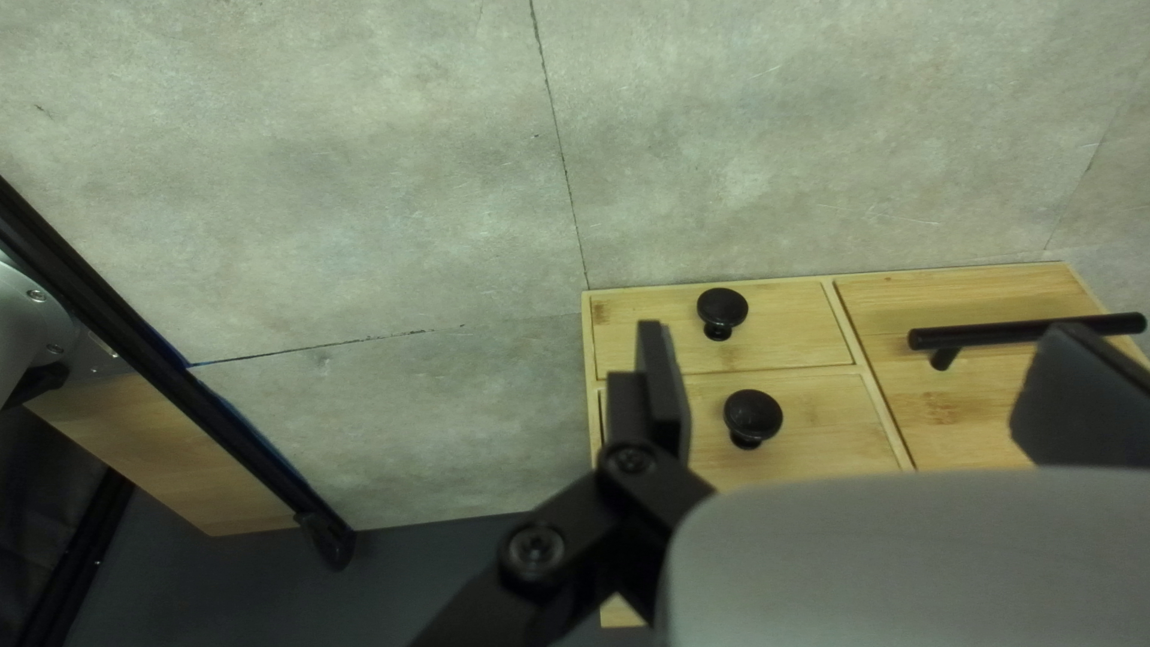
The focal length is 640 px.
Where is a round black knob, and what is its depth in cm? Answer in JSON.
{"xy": [752, 412], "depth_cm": 33.9}
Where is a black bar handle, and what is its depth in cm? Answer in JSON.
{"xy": [944, 340], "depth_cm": 35.3}
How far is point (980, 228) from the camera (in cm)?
41.3
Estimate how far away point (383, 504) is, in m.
0.67
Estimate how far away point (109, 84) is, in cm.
31.5
